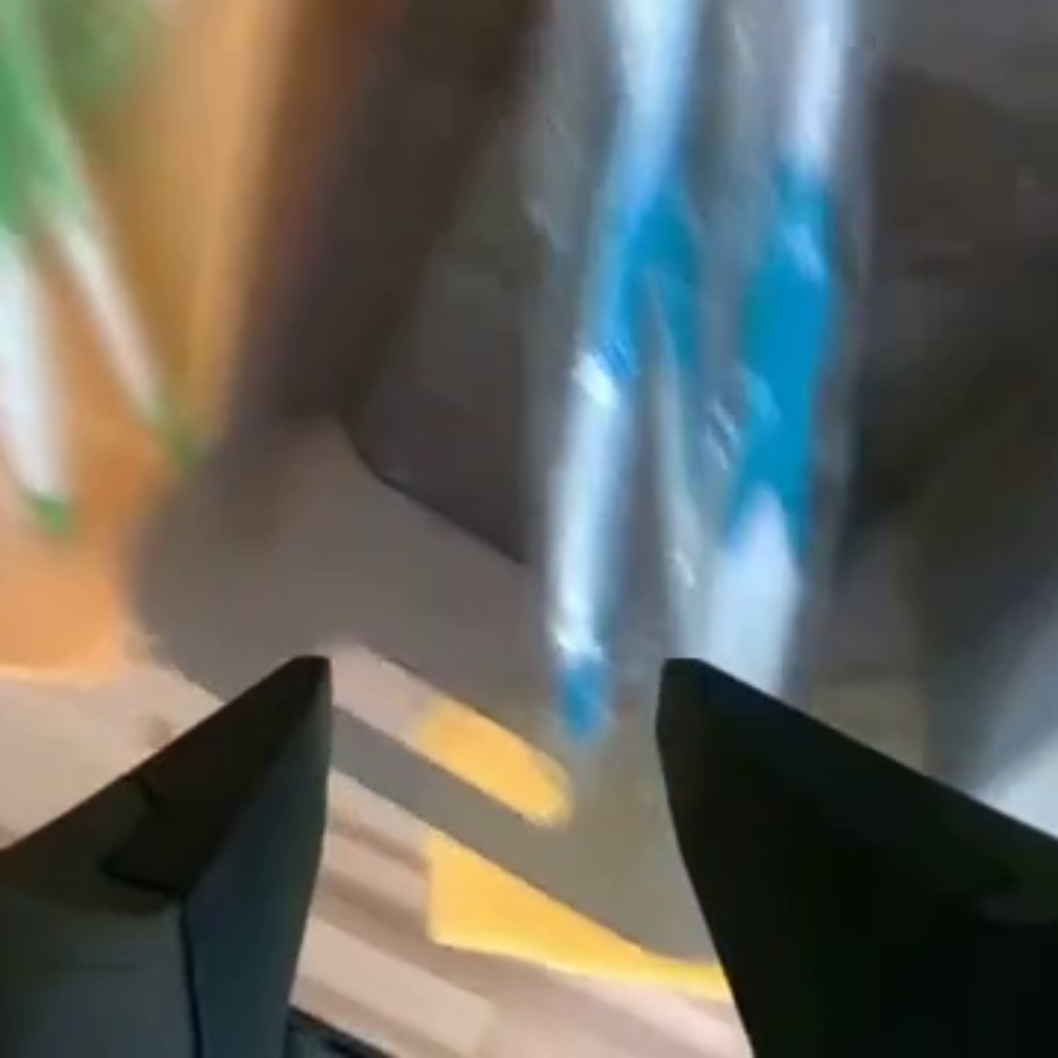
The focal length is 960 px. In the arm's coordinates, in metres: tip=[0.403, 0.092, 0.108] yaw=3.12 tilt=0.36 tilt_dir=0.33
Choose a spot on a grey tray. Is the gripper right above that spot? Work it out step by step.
Grey tray: pixel (936, 351)
Spot straight below the gripper: (593, 487)
Offset right in the image ≈ 0.056 m
Offset up in the image ≈ 0.013 m
Image right, in the arm's axes = (cos(yaw), sin(yaw)) = (cos(3.12), sin(3.12)) = (-1.000, 0.022)
Image up, in the arm's axes = (-sin(yaw), cos(yaw)) = (-0.022, -1.000)
Move = offset right × image right + offset up × image up = 0.056 × (-1.000, 0.022) + 0.013 × (-0.022, -1.000) = (-0.056, -0.012) m
New position = tip + move = (0.403, 0.092) + (-0.056, -0.012) = (0.347, 0.080) m
Length of the move = √((-0.056)² + (-0.012)²) = 0.057 m
Lined up (within 0.02 m)? 0.057 ≥ 0.02, so no
